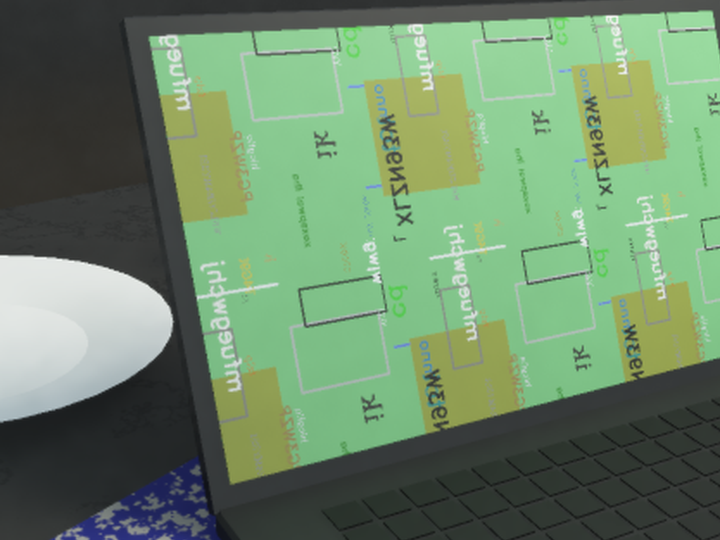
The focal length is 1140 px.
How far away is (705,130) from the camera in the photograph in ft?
2.048

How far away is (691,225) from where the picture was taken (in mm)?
614

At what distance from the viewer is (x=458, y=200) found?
54.9 centimetres

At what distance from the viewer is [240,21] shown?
508 millimetres

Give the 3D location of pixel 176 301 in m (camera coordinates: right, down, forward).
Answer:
(-0.076, 0.013, 0.484)

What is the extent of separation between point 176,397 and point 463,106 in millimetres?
212

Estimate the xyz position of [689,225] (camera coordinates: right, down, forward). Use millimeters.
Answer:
(181, -25, 613)

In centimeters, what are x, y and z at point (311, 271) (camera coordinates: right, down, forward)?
(-2.1, 0.1, 51.1)

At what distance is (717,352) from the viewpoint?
61.4 cm

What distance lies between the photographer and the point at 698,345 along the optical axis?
0.608 meters

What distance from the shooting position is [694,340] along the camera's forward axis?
60.8 centimetres

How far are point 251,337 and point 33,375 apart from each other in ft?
0.560

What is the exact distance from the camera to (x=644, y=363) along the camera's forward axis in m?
0.591

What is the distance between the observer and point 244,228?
1.638ft
